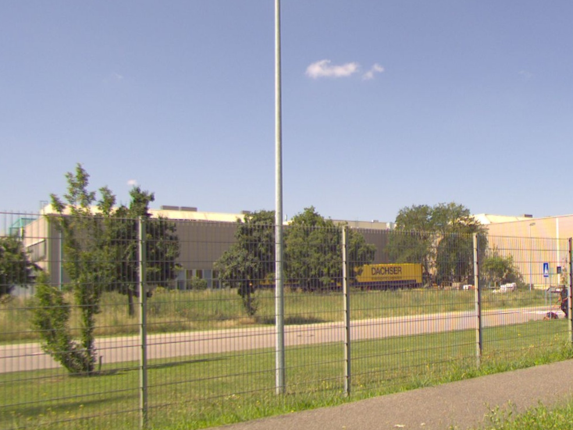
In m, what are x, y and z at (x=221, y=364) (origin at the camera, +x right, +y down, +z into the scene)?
(-1.50, 3.44, 13.99)

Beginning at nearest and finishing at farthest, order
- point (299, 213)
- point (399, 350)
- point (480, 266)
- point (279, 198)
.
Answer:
point (480, 266), point (279, 198), point (399, 350), point (299, 213)

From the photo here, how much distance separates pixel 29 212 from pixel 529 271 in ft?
23.9

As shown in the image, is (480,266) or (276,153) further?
(276,153)

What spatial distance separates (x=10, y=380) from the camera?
13117 millimetres

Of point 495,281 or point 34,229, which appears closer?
point 34,229

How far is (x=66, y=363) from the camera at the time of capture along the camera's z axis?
13.7 m

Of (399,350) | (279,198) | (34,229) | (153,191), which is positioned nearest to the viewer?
(34,229)

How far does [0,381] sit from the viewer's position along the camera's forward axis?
13068 mm

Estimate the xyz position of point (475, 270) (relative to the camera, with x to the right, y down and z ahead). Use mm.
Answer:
(2835, 799, 8325)

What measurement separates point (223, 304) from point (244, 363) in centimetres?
2596

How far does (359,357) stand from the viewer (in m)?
14.3

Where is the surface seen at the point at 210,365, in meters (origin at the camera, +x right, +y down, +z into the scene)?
(-1.75, 3.42, 13.93)

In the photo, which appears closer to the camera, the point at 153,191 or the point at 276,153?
the point at 276,153

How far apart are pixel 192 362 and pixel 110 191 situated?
4413mm

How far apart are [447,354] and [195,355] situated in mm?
7652

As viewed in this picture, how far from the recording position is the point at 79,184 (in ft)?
47.9

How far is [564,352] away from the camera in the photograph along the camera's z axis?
869 centimetres

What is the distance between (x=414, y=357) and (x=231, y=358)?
4824mm

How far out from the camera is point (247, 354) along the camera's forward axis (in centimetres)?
1636

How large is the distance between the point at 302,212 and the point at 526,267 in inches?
2087

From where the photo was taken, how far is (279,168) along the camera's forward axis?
33.2 feet

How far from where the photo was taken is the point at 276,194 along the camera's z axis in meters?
9.97
